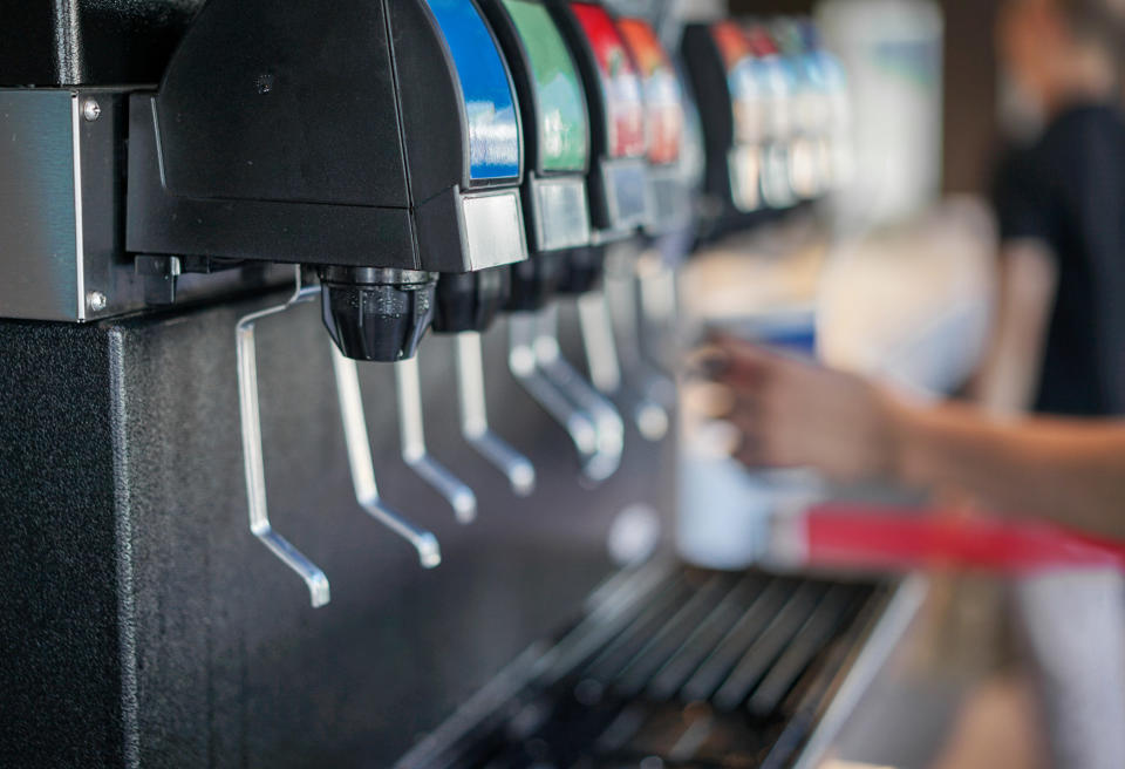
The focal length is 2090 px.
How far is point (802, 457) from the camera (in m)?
1.447
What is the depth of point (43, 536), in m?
0.939
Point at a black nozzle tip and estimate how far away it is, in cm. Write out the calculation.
Pixel: (376, 311)
Endpoints: (321, 305), (433, 315)
Apparent span = sqrt((433 - 321)^2 + (315 - 305)^2) = 112 px
True span ≈ 4.8 cm
Depth = focal length * true span / apparent span = 2090 * 4.8 / 112 = 89.6 cm
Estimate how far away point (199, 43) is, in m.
0.884
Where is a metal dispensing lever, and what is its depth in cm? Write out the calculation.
Pixel: (353, 443)
Endpoints: (257, 312), (329, 596)
Apparent span = sqrt((329 - 257)^2 + (596 - 312)^2) = 293 px
True span ≈ 13.5 cm
Depth = focal length * true span / apparent span = 2090 * 13.5 / 293 = 96.3 cm
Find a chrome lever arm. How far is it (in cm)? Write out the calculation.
Pixel: (256, 448)
Endpoints: (253, 312), (314, 607)
Apparent span = sqrt((314 - 253)^2 + (607 - 312)^2) = 301 px
True span ≈ 13.8 cm
Depth = focal length * true span / apparent span = 2090 * 13.8 / 301 = 95.8 cm
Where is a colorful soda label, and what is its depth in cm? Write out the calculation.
Pixel: (656, 90)
Endpoints: (639, 19), (674, 162)
Apparent span = sqrt((674 - 639)^2 + (162 - 19)^2) = 147 px
True span ≈ 7.9 cm
Depth = focal length * true span / apparent span = 2090 * 7.9 / 147 = 112.3 cm
